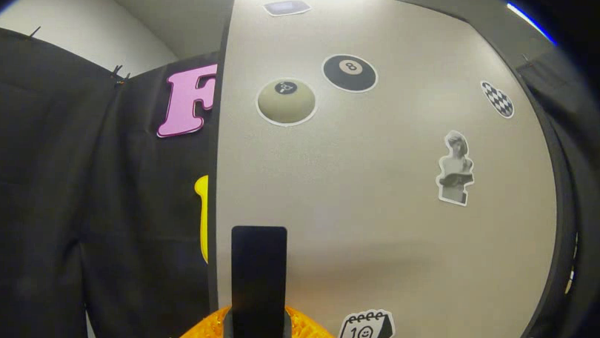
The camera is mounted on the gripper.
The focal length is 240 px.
Operator: Which is farther away in this picture, the point at (112,192) or the point at (369,219)?
Robot: The point at (112,192)
Operator: Could you check which is nearer to the camera, the point at (133,275) or the point at (321,236)?
Robot: The point at (321,236)
Operator: In this photo, does the point at (176,205) lie less than 280mm from the point the shot was taken from?
Robot: No
